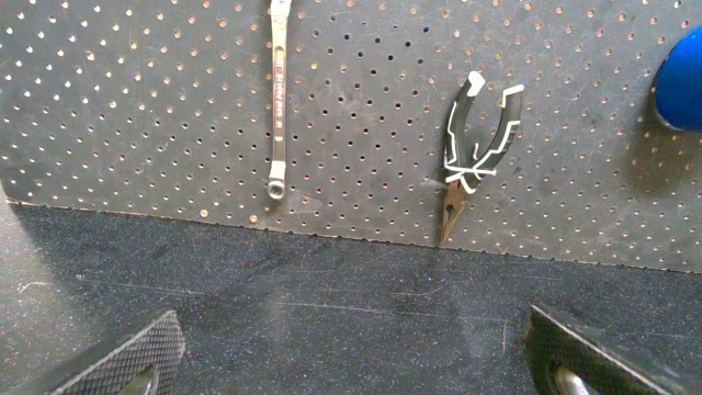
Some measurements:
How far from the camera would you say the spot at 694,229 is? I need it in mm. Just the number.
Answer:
361
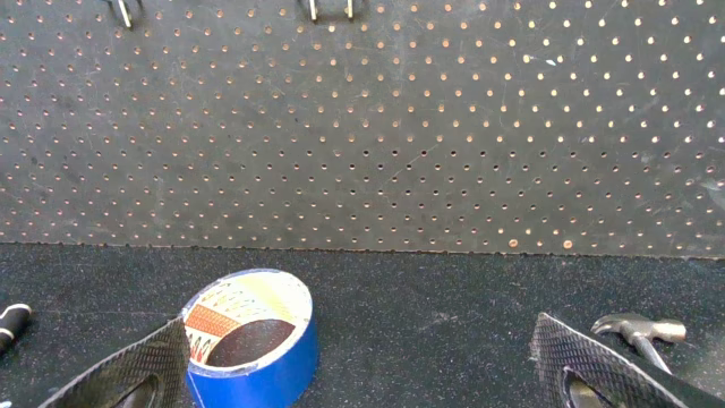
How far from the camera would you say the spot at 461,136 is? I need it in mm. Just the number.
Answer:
315
